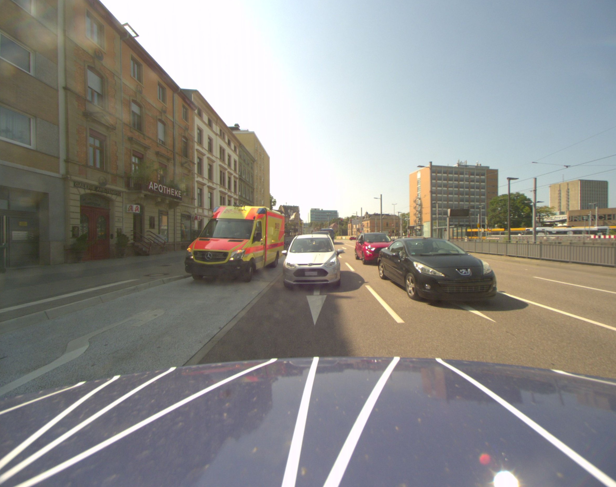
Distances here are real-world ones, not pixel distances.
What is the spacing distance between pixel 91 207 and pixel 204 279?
12.8 meters

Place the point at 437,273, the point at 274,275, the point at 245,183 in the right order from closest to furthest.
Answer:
the point at 437,273
the point at 274,275
the point at 245,183

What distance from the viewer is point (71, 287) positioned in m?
7.51

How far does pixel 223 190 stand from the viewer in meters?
33.1

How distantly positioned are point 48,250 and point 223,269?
11591 mm

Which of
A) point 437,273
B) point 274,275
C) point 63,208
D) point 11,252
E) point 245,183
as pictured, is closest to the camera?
point 437,273

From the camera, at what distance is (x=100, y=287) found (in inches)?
284

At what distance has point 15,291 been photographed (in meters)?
7.04

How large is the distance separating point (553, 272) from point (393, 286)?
8.27 metres

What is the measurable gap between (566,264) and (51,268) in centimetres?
2410

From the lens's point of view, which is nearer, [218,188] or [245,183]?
[218,188]

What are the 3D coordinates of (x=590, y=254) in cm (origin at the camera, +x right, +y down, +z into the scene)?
(1149, 46, 926)

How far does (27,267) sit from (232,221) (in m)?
11.3

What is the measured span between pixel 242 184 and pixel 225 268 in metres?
36.9

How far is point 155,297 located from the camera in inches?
252

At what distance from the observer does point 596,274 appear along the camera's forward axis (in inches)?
340

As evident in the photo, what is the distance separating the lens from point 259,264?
8.85 metres

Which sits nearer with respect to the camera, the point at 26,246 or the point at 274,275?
the point at 274,275

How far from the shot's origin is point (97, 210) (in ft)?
48.8

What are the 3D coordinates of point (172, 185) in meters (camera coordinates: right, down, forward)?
(-11.60, -4.98, 20.88)

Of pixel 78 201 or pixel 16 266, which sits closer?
pixel 16 266

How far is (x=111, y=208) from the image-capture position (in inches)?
616

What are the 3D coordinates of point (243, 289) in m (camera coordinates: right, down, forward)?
(-1.98, 1.43, 7.47)
